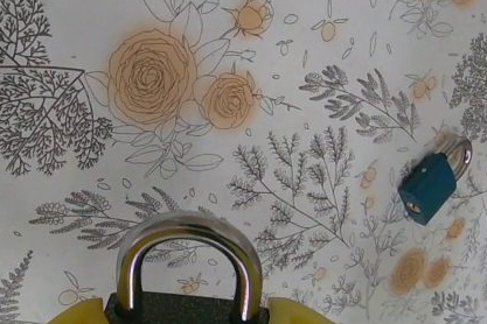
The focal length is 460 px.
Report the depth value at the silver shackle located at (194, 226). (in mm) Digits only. 82
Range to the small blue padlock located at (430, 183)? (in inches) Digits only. 11.5
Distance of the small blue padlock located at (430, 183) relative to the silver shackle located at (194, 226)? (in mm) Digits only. 263
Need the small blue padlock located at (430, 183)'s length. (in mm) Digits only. 64
